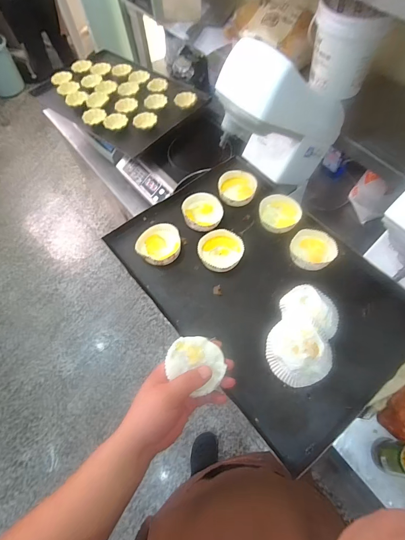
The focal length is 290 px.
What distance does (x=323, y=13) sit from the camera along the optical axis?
0.734 metres

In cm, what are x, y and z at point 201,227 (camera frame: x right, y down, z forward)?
(0.0, -9.4, 67.7)

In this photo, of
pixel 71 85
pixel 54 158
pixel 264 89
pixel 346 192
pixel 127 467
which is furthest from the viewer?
pixel 54 158

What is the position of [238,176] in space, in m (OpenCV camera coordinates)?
(0.092, -0.228, 0.743)

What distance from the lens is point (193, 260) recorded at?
647 millimetres

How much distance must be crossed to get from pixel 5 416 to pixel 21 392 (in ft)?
0.426

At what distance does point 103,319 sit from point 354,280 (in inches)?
58.61

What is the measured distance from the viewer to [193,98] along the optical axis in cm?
111.7

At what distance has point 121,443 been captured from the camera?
334 mm

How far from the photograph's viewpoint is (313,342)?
493 mm

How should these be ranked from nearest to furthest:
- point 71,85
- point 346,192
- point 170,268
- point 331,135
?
point 170,268 < point 331,135 < point 346,192 < point 71,85

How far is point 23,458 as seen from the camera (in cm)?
142.6

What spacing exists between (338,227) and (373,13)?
1.950ft

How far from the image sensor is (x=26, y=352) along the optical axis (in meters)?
1.655

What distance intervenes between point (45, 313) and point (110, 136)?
3.900ft

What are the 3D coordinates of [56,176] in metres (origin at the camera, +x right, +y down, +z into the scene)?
(-1.130, -0.717, 2.419)

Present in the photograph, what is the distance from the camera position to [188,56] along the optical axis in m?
1.378

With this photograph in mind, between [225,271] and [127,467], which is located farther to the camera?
[225,271]

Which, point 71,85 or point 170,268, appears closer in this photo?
point 170,268

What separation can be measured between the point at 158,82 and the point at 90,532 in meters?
1.322

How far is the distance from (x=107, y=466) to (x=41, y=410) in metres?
1.484

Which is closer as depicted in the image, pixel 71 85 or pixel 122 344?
pixel 71 85

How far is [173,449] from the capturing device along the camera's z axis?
1379 mm
